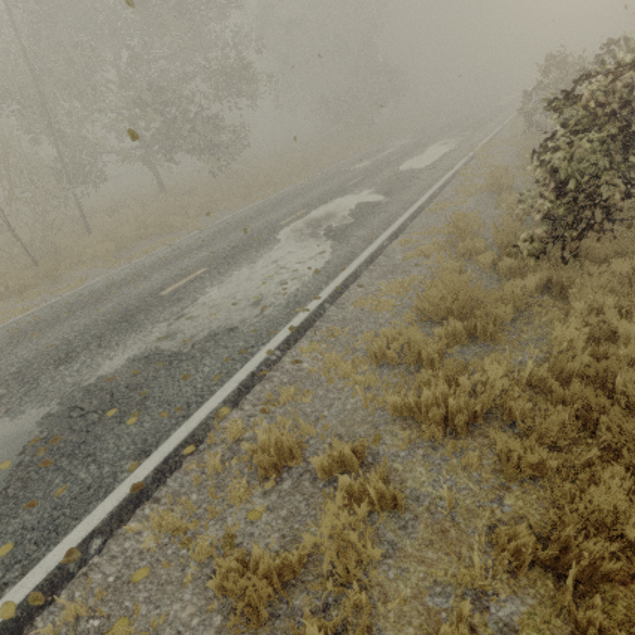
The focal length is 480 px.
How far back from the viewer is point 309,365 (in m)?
6.54

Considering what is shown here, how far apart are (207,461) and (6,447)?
2575 millimetres

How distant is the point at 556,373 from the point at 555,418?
113cm

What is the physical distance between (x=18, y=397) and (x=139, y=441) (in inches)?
106

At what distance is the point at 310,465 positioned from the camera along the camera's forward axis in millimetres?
4705

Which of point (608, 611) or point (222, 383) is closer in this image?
point (608, 611)

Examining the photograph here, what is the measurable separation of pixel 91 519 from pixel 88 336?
4.81m

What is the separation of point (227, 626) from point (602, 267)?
6596 mm

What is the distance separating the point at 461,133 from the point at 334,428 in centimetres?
2508

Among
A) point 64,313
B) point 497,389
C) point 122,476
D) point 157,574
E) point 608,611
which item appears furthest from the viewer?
point 64,313

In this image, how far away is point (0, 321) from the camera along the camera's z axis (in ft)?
37.6

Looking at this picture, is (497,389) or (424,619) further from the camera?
(497,389)

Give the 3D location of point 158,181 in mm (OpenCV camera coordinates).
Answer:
(-8540, -7366, 26501)

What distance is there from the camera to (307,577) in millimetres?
3574

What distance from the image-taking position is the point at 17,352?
861 cm

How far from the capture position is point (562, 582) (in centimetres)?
324

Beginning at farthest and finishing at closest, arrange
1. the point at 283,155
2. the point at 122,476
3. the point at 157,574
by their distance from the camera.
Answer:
1. the point at 283,155
2. the point at 122,476
3. the point at 157,574

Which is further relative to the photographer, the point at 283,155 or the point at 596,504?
the point at 283,155

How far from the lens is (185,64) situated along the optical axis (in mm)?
27211

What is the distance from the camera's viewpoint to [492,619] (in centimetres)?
303

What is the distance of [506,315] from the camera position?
6561 mm
